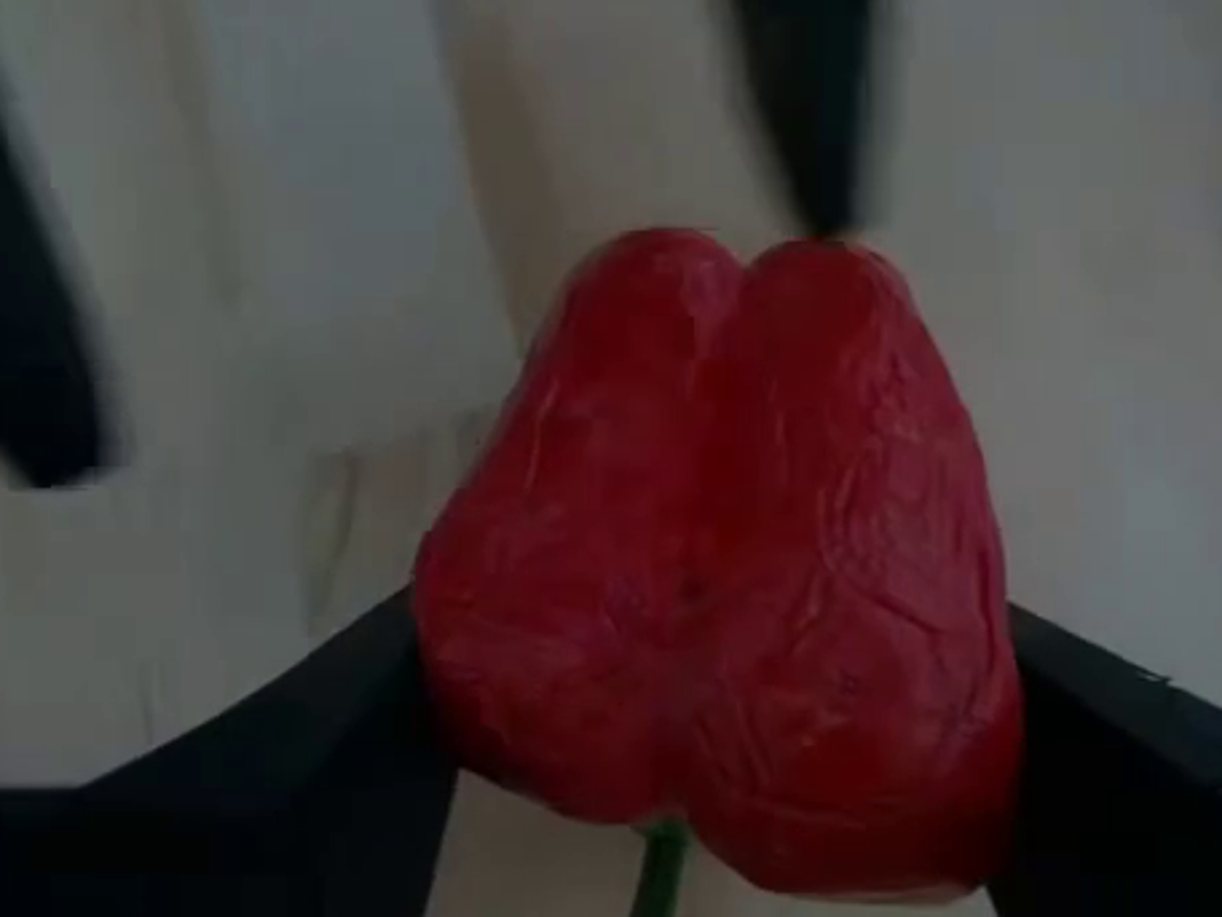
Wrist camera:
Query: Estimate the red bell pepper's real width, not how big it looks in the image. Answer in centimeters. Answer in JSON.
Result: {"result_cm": 5.3}
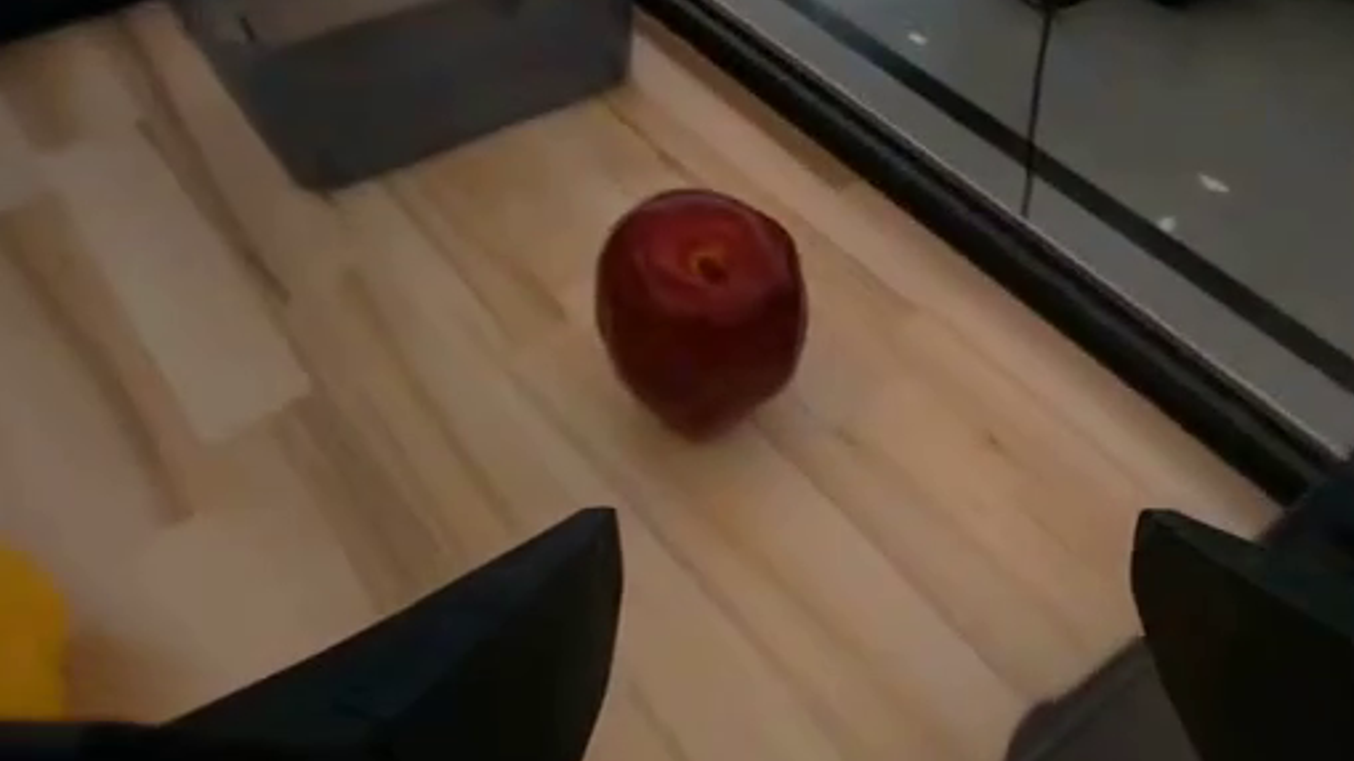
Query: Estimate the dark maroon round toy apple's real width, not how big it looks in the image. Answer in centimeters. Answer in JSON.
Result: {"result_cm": 6.9}
